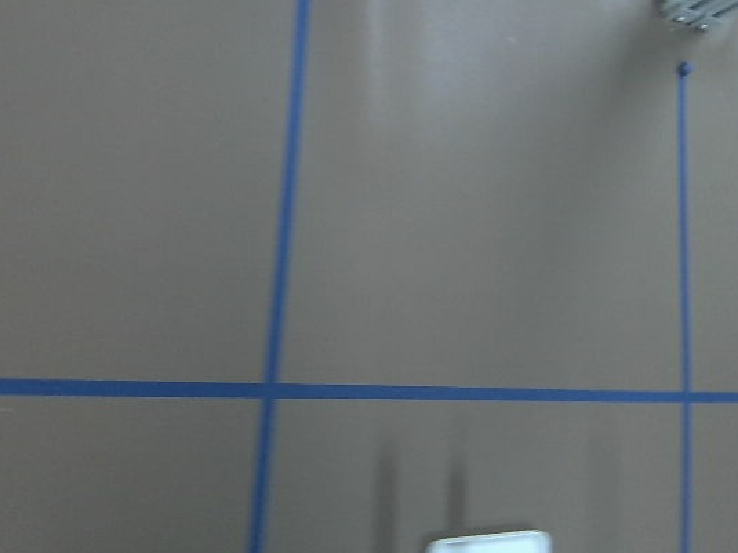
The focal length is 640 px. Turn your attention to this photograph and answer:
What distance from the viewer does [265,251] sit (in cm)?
46.0

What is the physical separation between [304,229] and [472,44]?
0.227 m

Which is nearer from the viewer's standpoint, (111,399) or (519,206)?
(111,399)

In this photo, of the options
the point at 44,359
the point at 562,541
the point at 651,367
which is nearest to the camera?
the point at 44,359

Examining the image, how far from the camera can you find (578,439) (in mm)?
552

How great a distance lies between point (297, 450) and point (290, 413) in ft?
0.087

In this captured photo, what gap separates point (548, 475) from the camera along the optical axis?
537 millimetres

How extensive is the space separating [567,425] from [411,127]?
28.5 cm

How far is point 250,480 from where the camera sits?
17.39 inches

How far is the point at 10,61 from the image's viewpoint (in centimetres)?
40.7

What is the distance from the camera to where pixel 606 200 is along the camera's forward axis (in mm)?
590

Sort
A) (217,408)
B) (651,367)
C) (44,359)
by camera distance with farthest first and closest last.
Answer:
(651,367), (217,408), (44,359)

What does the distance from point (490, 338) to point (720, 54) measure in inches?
16.66

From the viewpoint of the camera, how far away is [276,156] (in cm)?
47.0

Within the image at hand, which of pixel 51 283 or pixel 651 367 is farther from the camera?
pixel 651 367

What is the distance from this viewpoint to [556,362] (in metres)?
0.551

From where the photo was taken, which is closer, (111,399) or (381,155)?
(111,399)

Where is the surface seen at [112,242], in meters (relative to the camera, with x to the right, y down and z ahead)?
(-0.167, -0.023, 0.421)

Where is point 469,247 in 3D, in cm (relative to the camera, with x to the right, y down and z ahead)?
(8.3, -2.4, 52.8)

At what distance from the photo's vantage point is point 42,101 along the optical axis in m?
0.413

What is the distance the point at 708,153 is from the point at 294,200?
445mm

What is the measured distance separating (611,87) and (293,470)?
0.453 metres

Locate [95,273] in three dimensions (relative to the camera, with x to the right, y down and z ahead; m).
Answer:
(-0.175, -0.002, 0.416)
